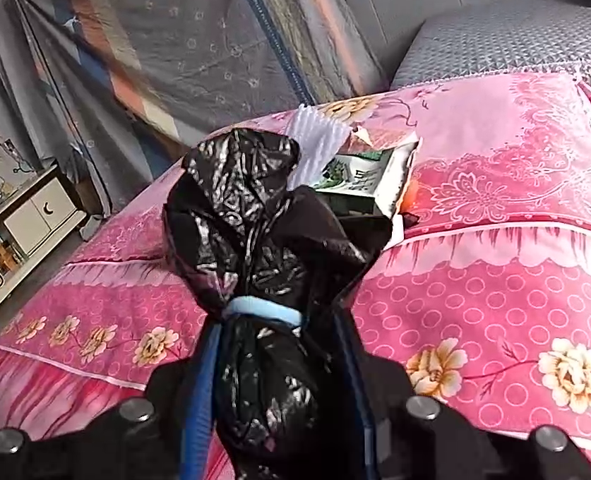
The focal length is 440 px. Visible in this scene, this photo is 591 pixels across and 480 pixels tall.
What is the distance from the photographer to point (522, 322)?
9.82 inches

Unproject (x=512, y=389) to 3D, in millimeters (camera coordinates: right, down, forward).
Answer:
(125, 86, 216)

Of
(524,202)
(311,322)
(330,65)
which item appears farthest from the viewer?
(330,65)

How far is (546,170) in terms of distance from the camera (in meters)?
0.36

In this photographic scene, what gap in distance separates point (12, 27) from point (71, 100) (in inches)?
27.62

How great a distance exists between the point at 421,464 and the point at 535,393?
0.18m

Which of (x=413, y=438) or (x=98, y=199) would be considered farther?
(x=98, y=199)

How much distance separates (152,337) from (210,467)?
0.569ft

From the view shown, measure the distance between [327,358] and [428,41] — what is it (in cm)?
150.7

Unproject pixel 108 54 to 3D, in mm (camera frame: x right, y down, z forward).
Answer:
(-881, -876, 1780)

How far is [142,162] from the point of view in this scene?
2.12 meters

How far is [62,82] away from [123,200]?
776 mm

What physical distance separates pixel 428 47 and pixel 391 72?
2.252ft

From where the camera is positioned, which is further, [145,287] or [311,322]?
[145,287]

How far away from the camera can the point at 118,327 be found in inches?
16.91

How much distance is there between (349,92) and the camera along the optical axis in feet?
5.09

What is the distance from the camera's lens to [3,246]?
2.15 metres

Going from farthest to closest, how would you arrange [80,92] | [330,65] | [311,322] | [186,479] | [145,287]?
[80,92] > [330,65] > [145,287] > [311,322] > [186,479]

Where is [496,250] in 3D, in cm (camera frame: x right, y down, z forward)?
(15.4, 1.0, 30.7)

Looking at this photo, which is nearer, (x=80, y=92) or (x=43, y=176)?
(x=80, y=92)

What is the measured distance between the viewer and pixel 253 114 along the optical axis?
68.28 inches

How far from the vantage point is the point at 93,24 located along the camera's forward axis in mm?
1701

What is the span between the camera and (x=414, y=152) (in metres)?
0.35
